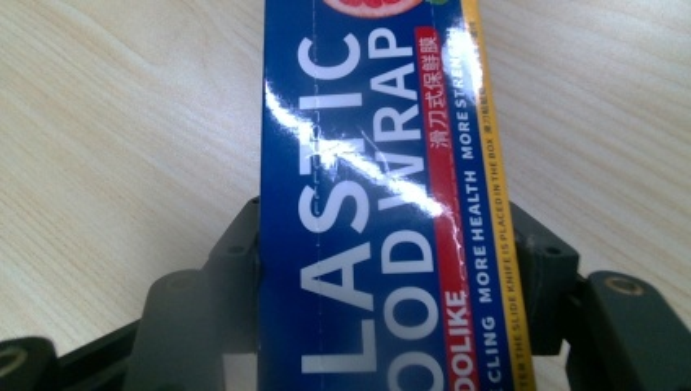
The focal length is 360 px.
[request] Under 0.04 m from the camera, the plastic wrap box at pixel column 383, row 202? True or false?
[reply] False.
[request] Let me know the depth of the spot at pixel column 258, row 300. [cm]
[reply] 7 cm.
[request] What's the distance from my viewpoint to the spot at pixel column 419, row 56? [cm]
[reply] 8 cm.
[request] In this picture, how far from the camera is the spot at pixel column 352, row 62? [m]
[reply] 0.08 m.
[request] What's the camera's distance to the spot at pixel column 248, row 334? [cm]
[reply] 7 cm.
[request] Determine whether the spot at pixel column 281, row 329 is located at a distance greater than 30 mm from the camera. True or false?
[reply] True.
